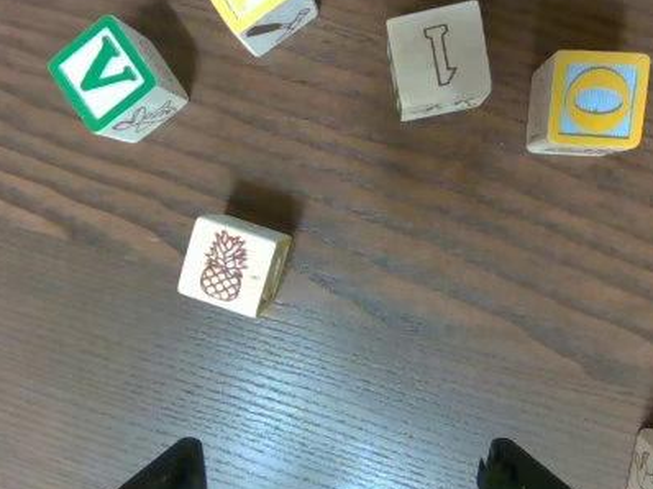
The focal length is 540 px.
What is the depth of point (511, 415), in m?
0.218
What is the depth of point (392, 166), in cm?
20.8
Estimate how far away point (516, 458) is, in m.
0.083
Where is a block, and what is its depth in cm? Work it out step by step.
Pixel: (438, 51)
Endpoints: (391, 70), (486, 52)
Span in pixels = sqrt((486 - 391)^2 + (70 - 52)^2) = 97 px
Physical span ≈ 3.1 cm
Depth = focal length * physical span / span in pixels = 540 * 3.1 / 97 = 17.3 cm
